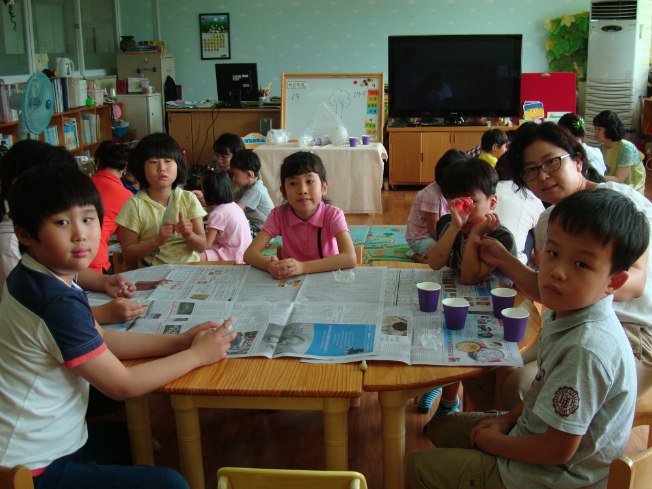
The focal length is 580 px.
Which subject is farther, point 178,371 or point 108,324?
point 108,324

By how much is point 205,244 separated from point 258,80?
5267 millimetres

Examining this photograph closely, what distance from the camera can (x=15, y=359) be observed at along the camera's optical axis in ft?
3.77

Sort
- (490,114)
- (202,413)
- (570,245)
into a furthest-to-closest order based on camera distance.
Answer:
1. (490,114)
2. (202,413)
3. (570,245)

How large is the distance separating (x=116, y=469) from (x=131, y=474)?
4cm

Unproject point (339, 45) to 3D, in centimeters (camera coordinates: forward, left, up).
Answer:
(765, -18, 264)

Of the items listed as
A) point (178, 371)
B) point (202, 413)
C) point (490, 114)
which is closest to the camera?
point (178, 371)

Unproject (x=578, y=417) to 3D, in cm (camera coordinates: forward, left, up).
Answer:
(104, -46, -31)

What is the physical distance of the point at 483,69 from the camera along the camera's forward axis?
20.3ft

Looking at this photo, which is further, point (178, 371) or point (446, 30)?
point (446, 30)

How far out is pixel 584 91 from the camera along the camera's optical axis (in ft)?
24.2

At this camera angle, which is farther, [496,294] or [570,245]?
[496,294]

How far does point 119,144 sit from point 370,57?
5.17 meters

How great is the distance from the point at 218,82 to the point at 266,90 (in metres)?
0.64

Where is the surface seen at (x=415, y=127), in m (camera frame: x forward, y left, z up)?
(6.20, -0.96, 1.26)

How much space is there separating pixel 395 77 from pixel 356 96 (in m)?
0.87

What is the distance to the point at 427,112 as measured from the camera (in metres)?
6.36

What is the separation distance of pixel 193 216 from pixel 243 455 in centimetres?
101

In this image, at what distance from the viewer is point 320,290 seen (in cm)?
174

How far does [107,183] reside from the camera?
10.0ft

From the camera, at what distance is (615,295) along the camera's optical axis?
144cm

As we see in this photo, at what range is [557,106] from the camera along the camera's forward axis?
6151 mm

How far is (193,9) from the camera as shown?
7718 mm
